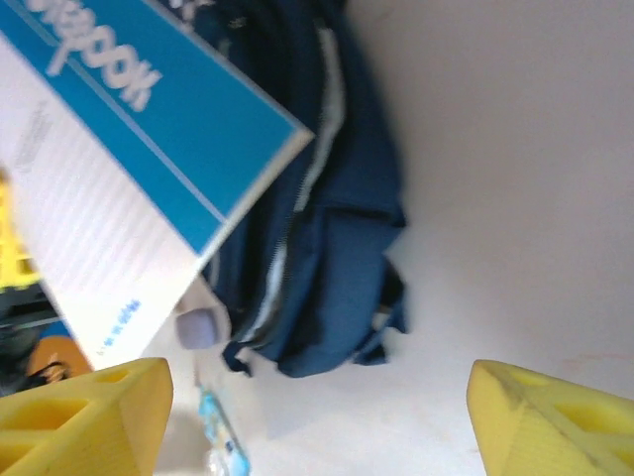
With point (x=537, y=444) as zero, what's the depth of point (x=177, y=437)? Reply in plain English.
In this image, point (x=177, y=437) is behind point (x=537, y=444) by roughly 66.0 cm.

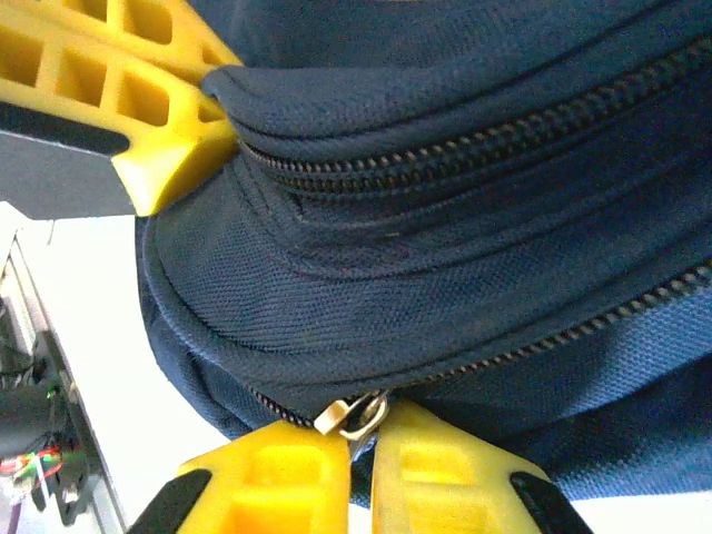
With point (x=149, y=386) as zero, what's the depth of point (x=27, y=334)? Reply in plain English.
In this image, point (x=27, y=334) is behind point (x=149, y=386) by roughly 18.9 cm.

